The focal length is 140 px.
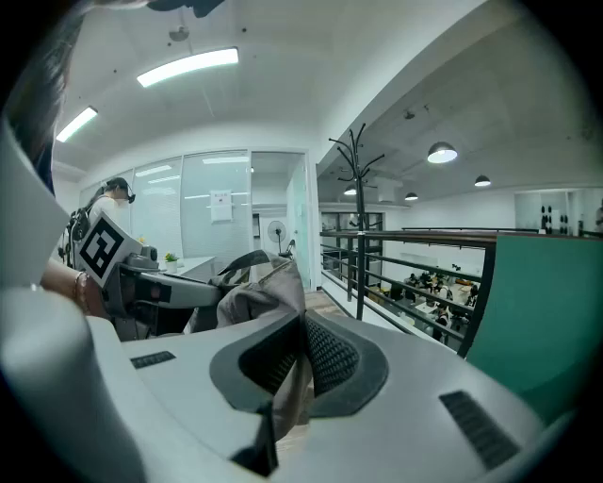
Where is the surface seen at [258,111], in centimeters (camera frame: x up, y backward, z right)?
(220.1, -187.8, -74.0)

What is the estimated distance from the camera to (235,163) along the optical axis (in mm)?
1936

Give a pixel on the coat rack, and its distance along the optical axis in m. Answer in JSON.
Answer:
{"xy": [360, 194], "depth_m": 0.899}

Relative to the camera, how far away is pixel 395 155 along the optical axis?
3434 mm

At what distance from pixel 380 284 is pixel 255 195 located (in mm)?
7018

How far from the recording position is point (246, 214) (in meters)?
2.040

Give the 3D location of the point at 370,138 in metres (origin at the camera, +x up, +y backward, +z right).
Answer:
(2.504, -2.832, 1.675)

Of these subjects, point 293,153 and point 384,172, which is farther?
point 384,172

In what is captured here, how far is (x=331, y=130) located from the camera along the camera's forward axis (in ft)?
5.482

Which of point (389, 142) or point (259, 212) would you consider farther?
point (259, 212)

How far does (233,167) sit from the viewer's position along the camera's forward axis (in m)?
1.934

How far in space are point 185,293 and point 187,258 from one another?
7.795ft

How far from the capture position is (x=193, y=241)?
74.35 inches

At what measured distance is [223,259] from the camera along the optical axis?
202.9 centimetres

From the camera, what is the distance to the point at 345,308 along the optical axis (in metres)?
1.562

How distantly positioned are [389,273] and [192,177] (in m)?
8.133

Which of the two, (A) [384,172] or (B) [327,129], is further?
(A) [384,172]

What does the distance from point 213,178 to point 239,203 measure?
0.583 meters

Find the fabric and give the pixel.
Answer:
(283, 311)
